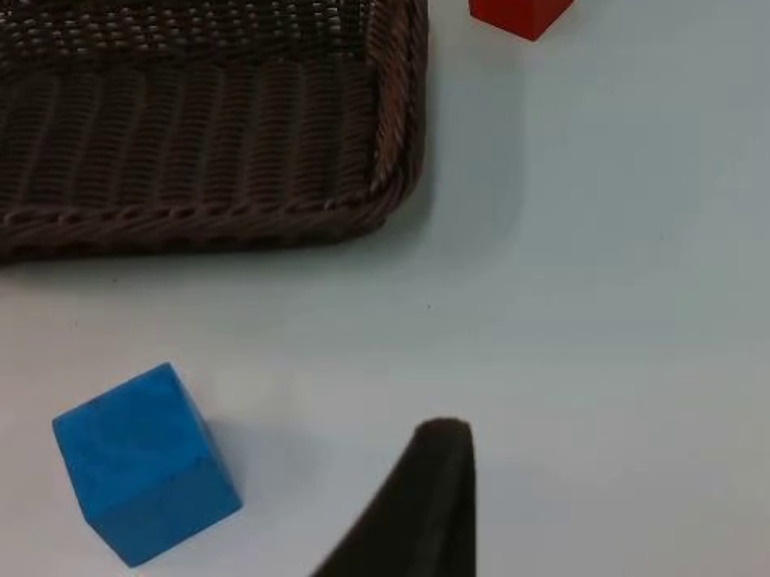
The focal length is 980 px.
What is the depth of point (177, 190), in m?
0.510
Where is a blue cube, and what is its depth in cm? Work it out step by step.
Location: (149, 475)
Edge pixels: (105, 394), (180, 540)
Apparent span = sqrt((180 - 105)^2 + (540 - 394)^2) = 164 px
Actual span: about 6.5 cm
Depth = focal length * actual span / apparent span = 980 * 6.5 / 164 = 38.8 cm
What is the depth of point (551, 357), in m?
0.449
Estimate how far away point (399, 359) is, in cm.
45.3
